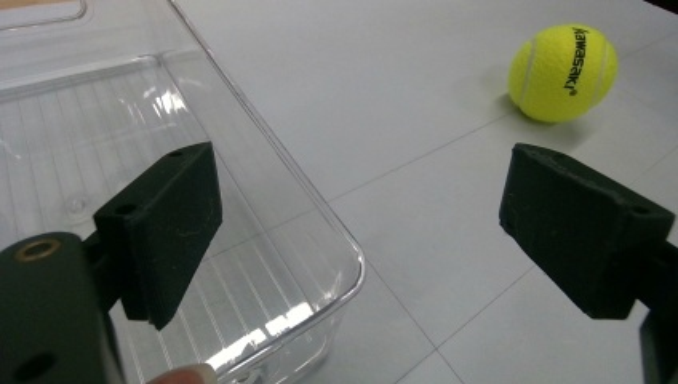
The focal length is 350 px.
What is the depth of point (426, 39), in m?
0.328
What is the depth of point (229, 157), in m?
0.205
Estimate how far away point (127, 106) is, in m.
0.222
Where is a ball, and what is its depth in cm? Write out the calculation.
Pixel: (565, 72)
Endpoints: (531, 41), (595, 105)
Size in pixels = √((595 − 531)² + (105 − 41)²) = 91 px
Real size ≈ 6.2 cm
Distance = focal length × real size / size in pixels = 350 × 6.2 / 91 = 23.8 cm
